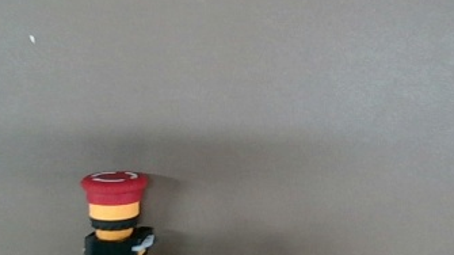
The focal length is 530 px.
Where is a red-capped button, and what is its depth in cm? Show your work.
Pixel: (118, 187)
Edge pixels: (83, 187), (145, 187)
Size in the image = 145 - 83 = 62 px
Real size ≈ 3.5 cm
Depth = focal length * real size / size in the image = 530 * 3.5 / 62 = 29.9 cm
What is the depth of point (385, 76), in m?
0.325
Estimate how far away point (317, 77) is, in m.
0.327
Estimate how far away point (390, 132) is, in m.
0.326
